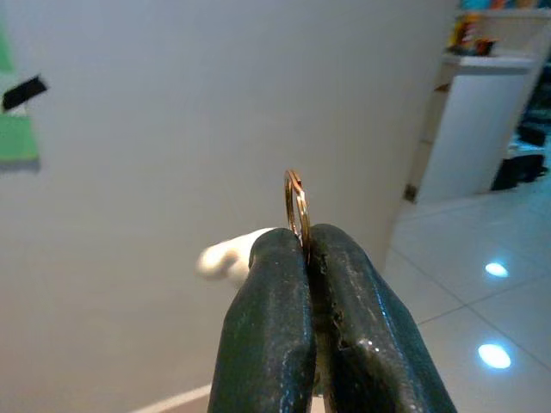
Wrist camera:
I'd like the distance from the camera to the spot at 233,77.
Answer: 19.5 inches.
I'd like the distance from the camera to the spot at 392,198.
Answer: 30.8 inches.
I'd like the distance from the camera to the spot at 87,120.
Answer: 17.5 inches.
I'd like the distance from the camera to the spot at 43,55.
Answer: 15.6 inches.
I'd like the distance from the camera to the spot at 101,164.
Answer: 18.7 inches.
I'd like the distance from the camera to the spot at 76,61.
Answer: 16.2 inches.
